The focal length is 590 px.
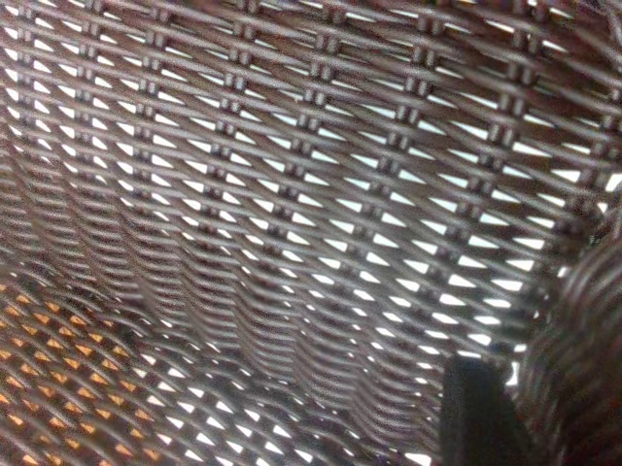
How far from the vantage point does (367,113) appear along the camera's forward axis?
0.17 m

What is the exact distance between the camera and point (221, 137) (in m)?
0.19

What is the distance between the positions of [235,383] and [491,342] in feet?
0.32

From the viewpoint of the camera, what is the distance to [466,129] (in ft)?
0.53

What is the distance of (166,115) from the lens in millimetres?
195

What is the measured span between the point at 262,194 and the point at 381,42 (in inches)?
2.37

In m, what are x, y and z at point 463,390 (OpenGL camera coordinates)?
(0.028, -0.028, -0.107)

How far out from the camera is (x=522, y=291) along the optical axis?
16.9cm

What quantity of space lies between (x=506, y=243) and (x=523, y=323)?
2.5 cm

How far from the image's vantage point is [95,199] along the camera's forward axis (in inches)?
8.69

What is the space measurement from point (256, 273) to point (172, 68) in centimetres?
7.2

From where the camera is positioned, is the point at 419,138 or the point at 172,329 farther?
the point at 172,329

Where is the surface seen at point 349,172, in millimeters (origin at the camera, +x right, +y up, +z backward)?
(13, 20, -176)

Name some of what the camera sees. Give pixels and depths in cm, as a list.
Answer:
- black basket (311,193): 18.5 cm

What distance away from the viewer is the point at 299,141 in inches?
7.06

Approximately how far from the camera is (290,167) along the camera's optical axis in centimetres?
18.4
